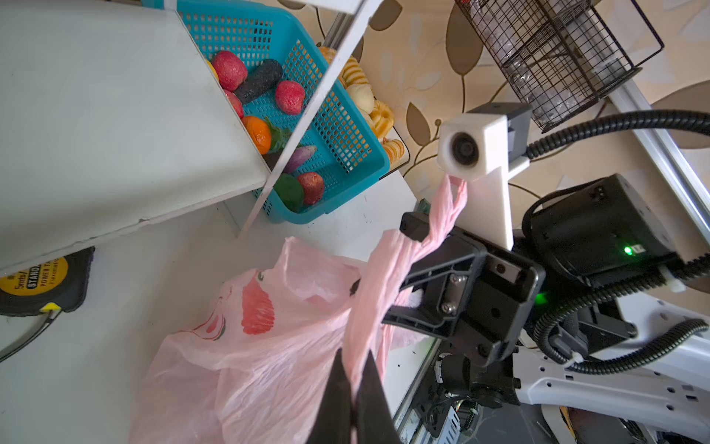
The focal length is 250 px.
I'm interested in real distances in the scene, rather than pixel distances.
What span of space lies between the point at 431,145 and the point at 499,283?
0.568 meters

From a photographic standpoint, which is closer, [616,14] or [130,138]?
[130,138]

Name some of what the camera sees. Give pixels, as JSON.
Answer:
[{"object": "twisted handle", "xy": [384, 276]}]

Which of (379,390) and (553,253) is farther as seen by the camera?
(553,253)

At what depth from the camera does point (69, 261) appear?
0.796 ft

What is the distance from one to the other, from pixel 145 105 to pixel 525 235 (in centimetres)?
34.2

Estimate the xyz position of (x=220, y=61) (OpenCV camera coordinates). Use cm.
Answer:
(-22.1, -24.7, 40.9)

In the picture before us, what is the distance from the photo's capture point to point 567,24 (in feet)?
1.344

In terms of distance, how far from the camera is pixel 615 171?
46.3 centimetres

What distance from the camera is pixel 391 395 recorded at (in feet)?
1.363

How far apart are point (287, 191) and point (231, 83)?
217 millimetres

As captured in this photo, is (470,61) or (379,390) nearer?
(379,390)

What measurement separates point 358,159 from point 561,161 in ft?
1.373

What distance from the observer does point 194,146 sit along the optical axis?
221mm

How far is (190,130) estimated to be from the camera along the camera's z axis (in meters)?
0.224

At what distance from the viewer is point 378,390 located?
71 millimetres

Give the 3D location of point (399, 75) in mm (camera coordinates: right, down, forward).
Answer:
(119, -362, 653)

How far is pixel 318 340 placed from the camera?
0.446ft
